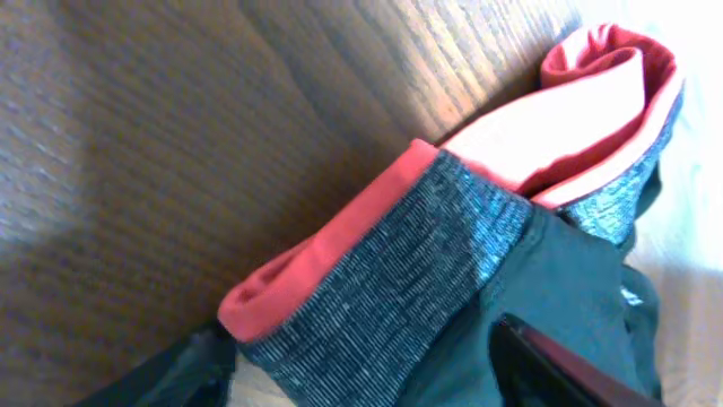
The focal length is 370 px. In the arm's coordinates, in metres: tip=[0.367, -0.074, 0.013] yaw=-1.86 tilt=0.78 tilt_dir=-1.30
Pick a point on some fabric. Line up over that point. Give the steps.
Fabric: at (337, 315)
Spot straight below the gripper: (360, 334)
Error right in the image ≈ -0.009 m
Error up in the image ≈ 0.008 m
Image right, in the arm's axes = (cos(yaw), sin(yaw)) = (cos(-1.86), sin(-1.86)) = (-0.285, -0.958)
Image up, in the arm's axes = (-sin(yaw), cos(yaw)) = (0.958, -0.285)
Move = error right × image right + error up × image up = -0.009 × (-0.285, -0.958) + 0.008 × (0.958, -0.285) = (0.010, 0.006) m
Goal = tip + move = (0.367, -0.074) + (0.010, 0.006) = (0.377, -0.068) m
Length of the move = √(0.010² + 0.006²) = 0.012 m
Lined up before the move (within 0.02 m)? 0.012 < 0.02, so yes
